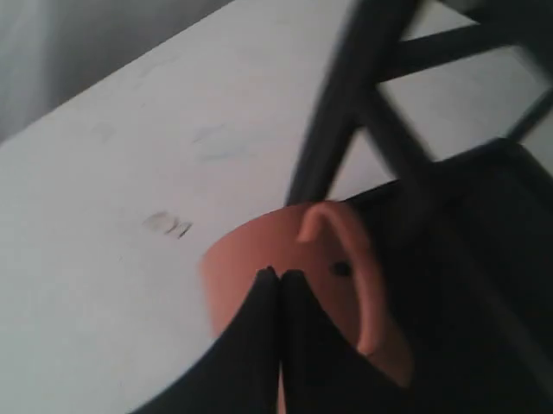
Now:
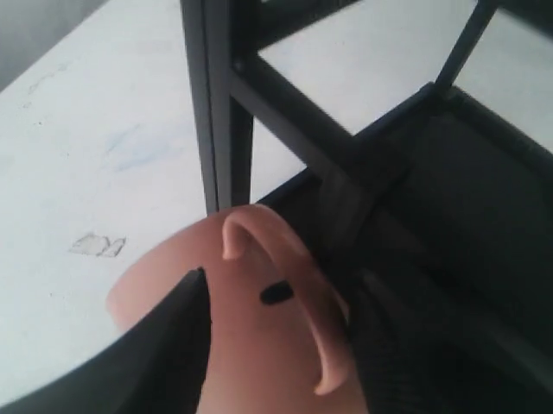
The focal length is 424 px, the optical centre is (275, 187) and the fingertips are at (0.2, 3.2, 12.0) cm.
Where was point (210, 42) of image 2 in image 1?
[352, 68]
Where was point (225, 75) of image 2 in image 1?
[354, 96]
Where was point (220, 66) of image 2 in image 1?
[352, 88]
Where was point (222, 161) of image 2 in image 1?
[318, 165]
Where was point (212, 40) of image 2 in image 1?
[355, 67]
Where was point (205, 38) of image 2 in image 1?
[349, 65]
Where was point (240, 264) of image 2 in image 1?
[311, 246]
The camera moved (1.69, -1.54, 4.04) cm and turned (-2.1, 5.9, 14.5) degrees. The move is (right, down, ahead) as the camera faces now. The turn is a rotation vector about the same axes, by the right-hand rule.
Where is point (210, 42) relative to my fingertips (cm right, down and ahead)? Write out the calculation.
In image 1: (352, 68)
Lens distortion: small
Without the rotation = (352, 68) rotated by (2.1, -5.9, -14.5) degrees = (275, 42)
Parallax in x = 275 - 210 = 65 px
Pixels from centre = 275 - 275 = 0 px
Depth = (focal length * move right - pixels from centre * move ahead) / parallax = (424 * 1.69 - 0 * 4.04) / 65 = (716.56 - 0) / 65 = 716.56 / 65 = 11.0 cm
Right of the camera = (x - centre x) * depth / focal length = (210 - 275) * 11.0 / 424 = -1.7 cm
Down from the camera = (y - centre y) * depth / focal length = (42 - 187) * 11.0 / 424 = -3.8 cm
From the fingertips = (right, down, depth) - fingertips = (-1.7, -3.8, 11.0) - (0.2, 3.2, 12.0) = (-1.9, -7.0, -1.0) cm
Would the fingertips close on that exact spot? no
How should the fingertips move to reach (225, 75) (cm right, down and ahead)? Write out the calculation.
In image 1: (354, 96)
Lens distortion: small
Without the rotation = (354, 96) rotated by (2.1, -5.9, -14.5) degrees = (283, 69)
Parallax in x = 283 - 225 = 58 px
Pixels from centre = 283 - 275 = 8 px
Depth = (focal length * move right - pixels from centre * move ahead) / parallax = (424 * 1.69 - 8 * 4.04) / 58 = (716.56 - 32.32) / 58 = 684.24 / 58 = 11.8 cm
Right of the camera = (x - centre x) * depth / focal length = (225 - 275) * 11.8 / 424 = -1.4 cm
Down from the camera = (y - centre y) * depth / focal length = (75 - 187) * 11.8 / 424 = -3.1 cm
From the fingertips = (right, down, depth) - fingertips = (-1.4, -3.1, 11.8) - (0.2, 3.2, 12.0) = (-1.6, -6.3, -0.2) cm
Would the fingertips close on that exact spot? no
